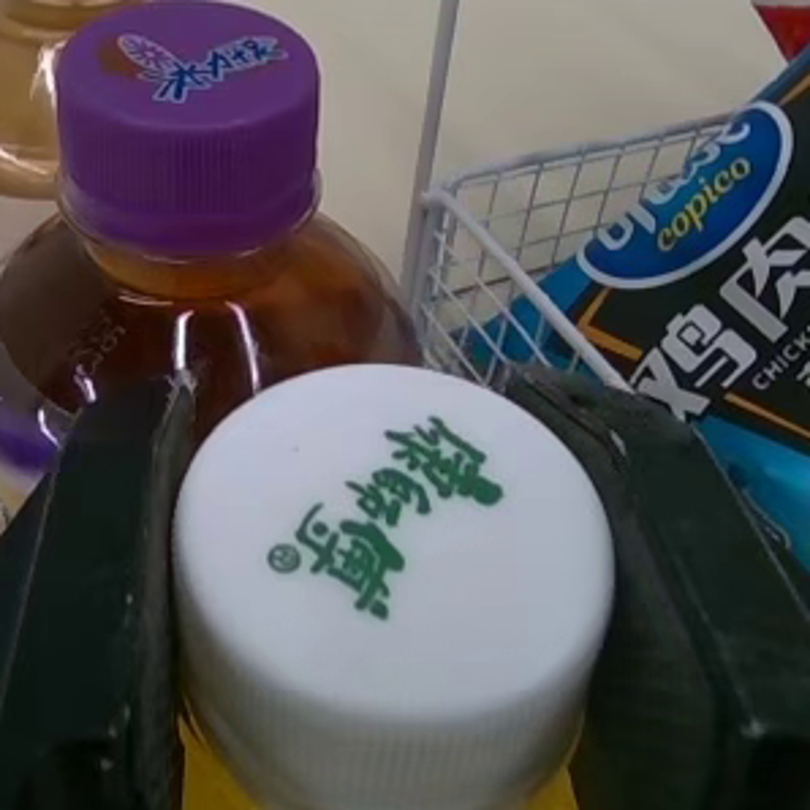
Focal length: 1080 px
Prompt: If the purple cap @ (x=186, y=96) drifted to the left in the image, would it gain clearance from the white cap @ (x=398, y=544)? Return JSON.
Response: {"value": "yes"}

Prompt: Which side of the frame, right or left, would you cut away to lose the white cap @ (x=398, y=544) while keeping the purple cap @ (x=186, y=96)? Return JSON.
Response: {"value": "right"}

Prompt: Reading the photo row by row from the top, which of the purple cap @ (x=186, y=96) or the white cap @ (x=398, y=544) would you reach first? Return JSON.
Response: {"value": "the purple cap"}

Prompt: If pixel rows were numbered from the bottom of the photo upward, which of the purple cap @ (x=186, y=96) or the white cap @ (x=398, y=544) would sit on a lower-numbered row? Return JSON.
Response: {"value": "the white cap"}

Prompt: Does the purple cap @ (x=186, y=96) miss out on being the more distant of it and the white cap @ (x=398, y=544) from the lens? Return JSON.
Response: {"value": "no"}

